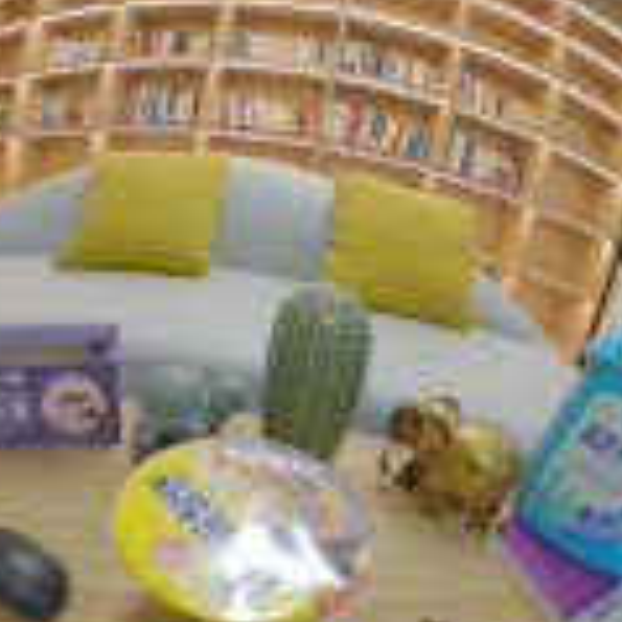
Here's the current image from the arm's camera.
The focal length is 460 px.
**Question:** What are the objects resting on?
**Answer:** A light wooden table

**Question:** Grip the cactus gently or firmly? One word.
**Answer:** Gently

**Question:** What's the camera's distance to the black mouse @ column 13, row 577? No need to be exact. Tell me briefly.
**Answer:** The black mouse @ column 13, row 577 sits about 21 cm away.

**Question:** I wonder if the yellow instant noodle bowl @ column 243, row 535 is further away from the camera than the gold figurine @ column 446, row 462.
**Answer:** no

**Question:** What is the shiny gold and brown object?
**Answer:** It is an elephant figurine.

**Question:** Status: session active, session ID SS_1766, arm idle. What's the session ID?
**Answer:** The session ID is SS_1766.

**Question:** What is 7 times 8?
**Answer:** Seven times eight is 56.

